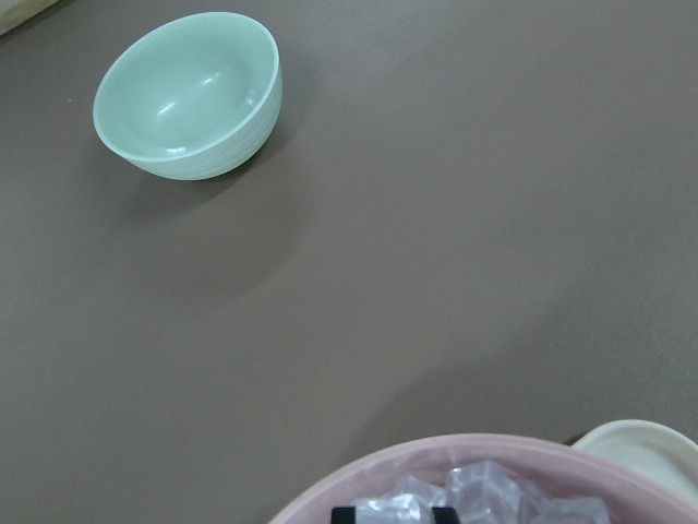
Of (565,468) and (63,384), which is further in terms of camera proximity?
(63,384)

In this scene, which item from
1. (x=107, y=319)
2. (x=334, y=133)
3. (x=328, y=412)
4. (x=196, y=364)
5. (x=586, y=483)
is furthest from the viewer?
(x=334, y=133)

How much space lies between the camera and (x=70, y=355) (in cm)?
33.1

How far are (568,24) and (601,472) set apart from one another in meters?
0.33

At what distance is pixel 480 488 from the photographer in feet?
0.58

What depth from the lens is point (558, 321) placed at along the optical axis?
0.28 metres

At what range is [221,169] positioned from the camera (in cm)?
33.9

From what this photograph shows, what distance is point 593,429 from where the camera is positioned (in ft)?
0.79

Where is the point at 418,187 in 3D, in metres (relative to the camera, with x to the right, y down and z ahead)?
(0.045, -0.049, 0.335)

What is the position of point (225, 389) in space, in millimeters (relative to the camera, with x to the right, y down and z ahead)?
(-74, 76, 299)

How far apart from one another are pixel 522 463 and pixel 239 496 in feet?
0.53

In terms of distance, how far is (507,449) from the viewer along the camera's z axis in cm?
17.6

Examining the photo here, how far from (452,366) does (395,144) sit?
16.1cm

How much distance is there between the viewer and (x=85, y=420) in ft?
1.01

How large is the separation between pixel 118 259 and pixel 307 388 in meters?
0.17

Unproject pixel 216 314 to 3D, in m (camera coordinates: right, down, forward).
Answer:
(-0.086, 0.035, 0.322)

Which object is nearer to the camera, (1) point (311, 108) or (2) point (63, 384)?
(2) point (63, 384)

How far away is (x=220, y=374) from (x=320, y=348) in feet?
0.20

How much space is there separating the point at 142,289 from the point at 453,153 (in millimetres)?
230

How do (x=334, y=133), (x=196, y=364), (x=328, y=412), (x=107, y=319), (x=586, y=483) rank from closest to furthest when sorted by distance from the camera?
(x=586, y=483) < (x=328, y=412) < (x=196, y=364) < (x=107, y=319) < (x=334, y=133)

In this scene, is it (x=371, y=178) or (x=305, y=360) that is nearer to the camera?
(x=305, y=360)

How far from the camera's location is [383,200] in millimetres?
336

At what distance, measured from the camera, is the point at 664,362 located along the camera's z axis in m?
0.26
